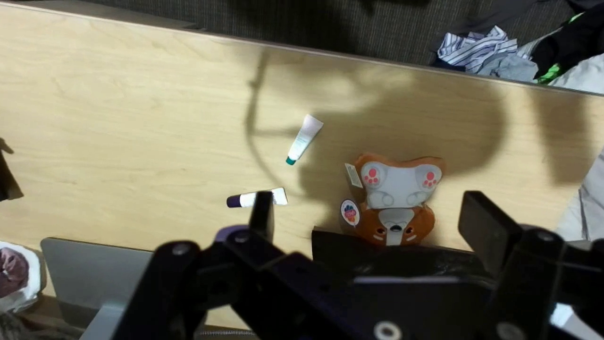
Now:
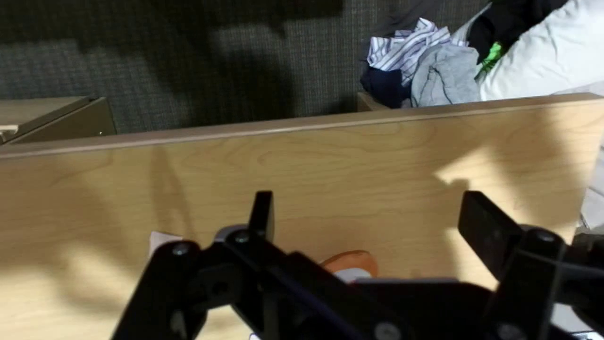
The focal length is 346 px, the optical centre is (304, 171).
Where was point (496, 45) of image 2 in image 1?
[555, 66]
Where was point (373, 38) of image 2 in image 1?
[448, 34]
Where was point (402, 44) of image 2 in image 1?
[472, 45]
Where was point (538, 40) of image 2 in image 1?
[594, 69]
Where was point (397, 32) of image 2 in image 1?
[471, 33]
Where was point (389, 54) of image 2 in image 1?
[458, 51]
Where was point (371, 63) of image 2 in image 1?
[440, 55]
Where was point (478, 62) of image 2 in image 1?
[535, 77]
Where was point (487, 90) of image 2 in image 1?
hidden
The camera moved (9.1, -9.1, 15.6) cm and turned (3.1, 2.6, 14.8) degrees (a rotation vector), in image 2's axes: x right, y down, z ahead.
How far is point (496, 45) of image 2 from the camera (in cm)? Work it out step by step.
In image 1: (555, 66)
Lens distortion: small
With the camera's turn undone = (555, 66) rotated by (-3.1, -2.6, -14.8) degrees = (497, 33)
Disparity in y = 33 - 45 = -12 px
Pixels from centre = 33 - 171 = -138 px
Depth = (focal length * move down - pixels from centre * move ahead) / disparity = (346 * (-9.1) - (-138) * 15.6) / (-12) = (-3148.6 - (-2152.8)) / (-12) = -995.8 / (-12) = 83.0 cm
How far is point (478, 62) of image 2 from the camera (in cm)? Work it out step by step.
In image 1: (535, 77)
Lens distortion: small
With the camera's turn undone = (535, 77) rotated by (-3.1, -2.6, -14.8) degrees = (482, 48)
Disparity in y = 48 - 62 = -14 px
Pixels from centre = 48 - 171 = -123 px
Depth = (focal length * move down - pixels from centre * move ahead) / disparity = (346 * (-9.1) - (-123) * 15.6) / (-14) = (-3148.6 - (-1918.8)) / (-14) = -1229.8 / (-14) = 87.8 cm
